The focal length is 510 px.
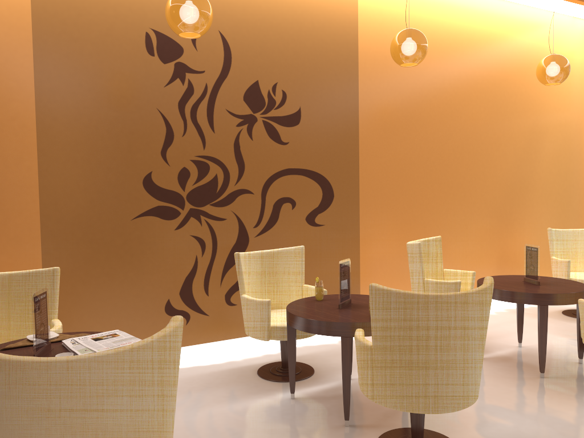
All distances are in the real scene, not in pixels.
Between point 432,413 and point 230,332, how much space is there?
2.59 m

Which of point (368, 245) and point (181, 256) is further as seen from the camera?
point (368, 245)

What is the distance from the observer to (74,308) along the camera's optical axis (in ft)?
13.7

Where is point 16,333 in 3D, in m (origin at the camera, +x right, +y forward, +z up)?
(-1.87, 3.42, -0.78)

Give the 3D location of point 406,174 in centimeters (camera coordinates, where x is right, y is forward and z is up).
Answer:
(131, 577, 51)

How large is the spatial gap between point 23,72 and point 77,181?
913mm

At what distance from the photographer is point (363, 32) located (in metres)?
5.40

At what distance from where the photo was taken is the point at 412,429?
9.58 ft

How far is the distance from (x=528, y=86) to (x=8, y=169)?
6148 millimetres

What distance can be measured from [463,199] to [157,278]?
149 inches

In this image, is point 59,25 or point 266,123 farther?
point 266,123

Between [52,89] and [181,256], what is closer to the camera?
[52,89]

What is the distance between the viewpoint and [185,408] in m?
3.53

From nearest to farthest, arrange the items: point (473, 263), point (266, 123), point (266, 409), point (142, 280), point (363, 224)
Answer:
point (266, 409) → point (142, 280) → point (266, 123) → point (363, 224) → point (473, 263)

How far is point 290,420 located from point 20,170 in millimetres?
2774

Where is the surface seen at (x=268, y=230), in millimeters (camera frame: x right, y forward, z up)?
(-233, 4970, -109)

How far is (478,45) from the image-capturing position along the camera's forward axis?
6.21m

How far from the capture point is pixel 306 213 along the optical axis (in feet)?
16.9

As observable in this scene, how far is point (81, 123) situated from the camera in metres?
4.13

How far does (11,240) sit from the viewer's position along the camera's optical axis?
12.9ft

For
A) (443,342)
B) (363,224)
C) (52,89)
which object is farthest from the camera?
(363,224)

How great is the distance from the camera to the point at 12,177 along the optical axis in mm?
3917

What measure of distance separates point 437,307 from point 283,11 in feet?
11.7
